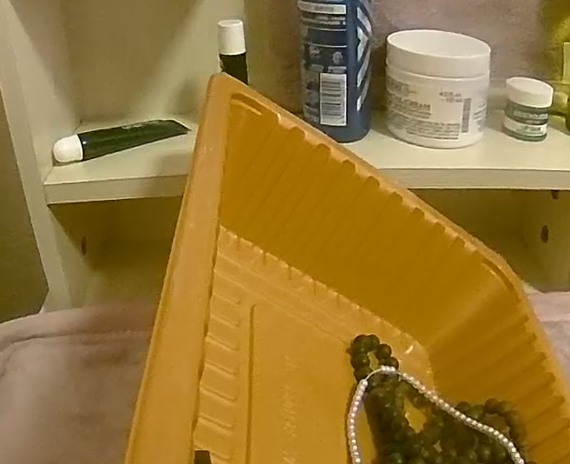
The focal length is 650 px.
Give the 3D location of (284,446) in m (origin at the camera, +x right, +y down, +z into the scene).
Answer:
(0.001, 0.079, 0.232)

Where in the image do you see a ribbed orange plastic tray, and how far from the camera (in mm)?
[363, 276], 346 mm

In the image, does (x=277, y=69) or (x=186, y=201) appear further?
(x=277, y=69)

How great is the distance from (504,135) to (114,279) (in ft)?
0.88

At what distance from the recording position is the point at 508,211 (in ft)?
1.49

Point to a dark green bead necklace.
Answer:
[442,459]

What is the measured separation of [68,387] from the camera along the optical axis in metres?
0.33

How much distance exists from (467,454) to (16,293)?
38.2cm

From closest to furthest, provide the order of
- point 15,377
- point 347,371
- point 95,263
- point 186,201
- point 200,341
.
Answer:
point 200,341 < point 186,201 < point 347,371 < point 15,377 < point 95,263

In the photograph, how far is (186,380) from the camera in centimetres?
13.9

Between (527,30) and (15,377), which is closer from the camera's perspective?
(15,377)

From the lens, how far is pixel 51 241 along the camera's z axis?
0.36m

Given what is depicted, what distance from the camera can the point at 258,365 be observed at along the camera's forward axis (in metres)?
0.26

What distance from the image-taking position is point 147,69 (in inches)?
15.84

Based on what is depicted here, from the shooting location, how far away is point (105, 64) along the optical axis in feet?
1.30

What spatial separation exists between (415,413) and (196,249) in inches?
6.66

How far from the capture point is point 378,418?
279 millimetres

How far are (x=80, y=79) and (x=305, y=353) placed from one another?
0.780 ft

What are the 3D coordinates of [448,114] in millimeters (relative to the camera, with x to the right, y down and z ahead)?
(94, -67, 355)
